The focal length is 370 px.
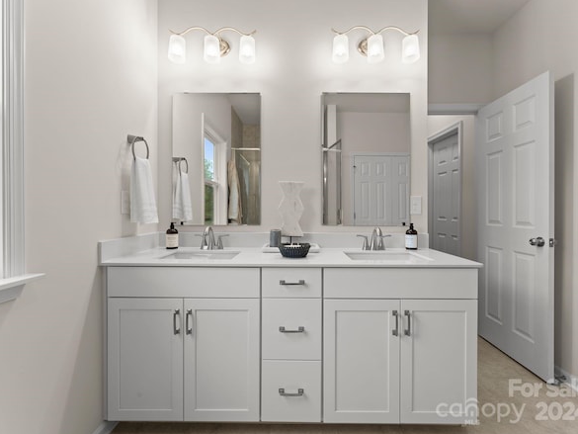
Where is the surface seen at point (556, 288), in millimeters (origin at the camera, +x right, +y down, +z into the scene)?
(1740, 462, 2374)

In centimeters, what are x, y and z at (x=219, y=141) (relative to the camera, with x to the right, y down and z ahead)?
(-44, -48, 238)

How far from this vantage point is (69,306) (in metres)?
1.51

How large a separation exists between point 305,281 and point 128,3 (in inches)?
70.1

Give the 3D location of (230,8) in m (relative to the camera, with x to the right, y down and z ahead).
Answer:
(-0.38, -1.36, 2.40)

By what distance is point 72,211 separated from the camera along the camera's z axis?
1.54 m

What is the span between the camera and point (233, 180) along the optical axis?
7.86ft

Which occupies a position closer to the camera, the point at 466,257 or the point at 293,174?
the point at 293,174

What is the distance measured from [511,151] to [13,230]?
9.30 feet

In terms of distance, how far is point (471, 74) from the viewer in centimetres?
307

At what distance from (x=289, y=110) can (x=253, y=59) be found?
382 mm

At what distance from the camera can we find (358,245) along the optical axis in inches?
93.0

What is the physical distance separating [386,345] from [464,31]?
8.78 ft

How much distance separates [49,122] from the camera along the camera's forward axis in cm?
139

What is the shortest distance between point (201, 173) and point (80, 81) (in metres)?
0.92

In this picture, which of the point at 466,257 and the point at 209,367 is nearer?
the point at 209,367

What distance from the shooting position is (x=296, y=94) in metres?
2.40

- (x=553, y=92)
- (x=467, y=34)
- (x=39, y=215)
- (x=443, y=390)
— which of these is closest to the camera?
(x=39, y=215)

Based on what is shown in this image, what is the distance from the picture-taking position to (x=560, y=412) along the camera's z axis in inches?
76.7

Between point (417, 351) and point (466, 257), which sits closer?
point (417, 351)

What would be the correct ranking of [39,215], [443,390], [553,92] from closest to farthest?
[39,215]
[443,390]
[553,92]

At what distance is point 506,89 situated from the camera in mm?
2879

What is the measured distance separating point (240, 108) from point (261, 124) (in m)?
0.17
